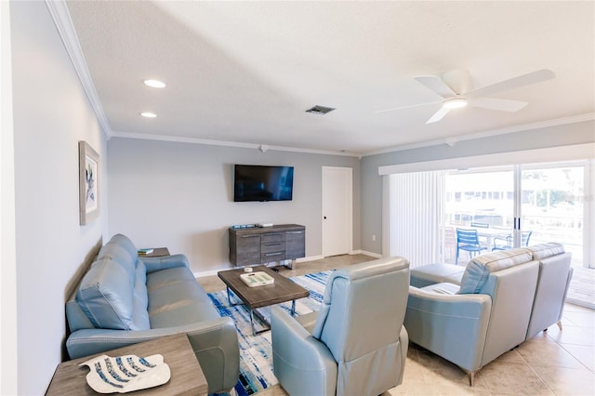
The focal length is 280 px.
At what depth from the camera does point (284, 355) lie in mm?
1928

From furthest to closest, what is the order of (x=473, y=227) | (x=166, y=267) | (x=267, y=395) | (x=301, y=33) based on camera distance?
(x=473, y=227)
(x=166, y=267)
(x=267, y=395)
(x=301, y=33)

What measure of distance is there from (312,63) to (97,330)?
2113 millimetres

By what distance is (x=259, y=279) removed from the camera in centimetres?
317

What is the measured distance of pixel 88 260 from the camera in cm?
241

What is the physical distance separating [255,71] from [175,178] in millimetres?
3007

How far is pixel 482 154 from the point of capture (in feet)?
13.9

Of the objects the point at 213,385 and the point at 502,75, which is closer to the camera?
the point at 213,385

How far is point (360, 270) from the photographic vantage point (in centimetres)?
154

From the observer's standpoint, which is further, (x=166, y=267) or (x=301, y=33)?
(x=166, y=267)

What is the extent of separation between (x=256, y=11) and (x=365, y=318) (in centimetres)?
174

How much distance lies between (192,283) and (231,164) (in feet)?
8.42

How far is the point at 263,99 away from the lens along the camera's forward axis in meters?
2.76

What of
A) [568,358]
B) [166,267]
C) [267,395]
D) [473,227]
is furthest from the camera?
[473,227]

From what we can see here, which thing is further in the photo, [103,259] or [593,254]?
[593,254]

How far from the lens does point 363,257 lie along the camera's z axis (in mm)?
6223

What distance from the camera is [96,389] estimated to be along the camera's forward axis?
116cm

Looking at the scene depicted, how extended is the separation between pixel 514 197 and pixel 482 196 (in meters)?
0.46

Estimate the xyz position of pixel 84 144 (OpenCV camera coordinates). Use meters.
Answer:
(-1.53, -0.38, 2.02)

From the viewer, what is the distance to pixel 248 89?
2484 millimetres

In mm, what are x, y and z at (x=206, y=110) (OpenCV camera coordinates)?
(-993, -963, 3084)

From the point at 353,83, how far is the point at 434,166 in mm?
3144

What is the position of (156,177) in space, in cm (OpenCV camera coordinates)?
(-221, -33, 441)
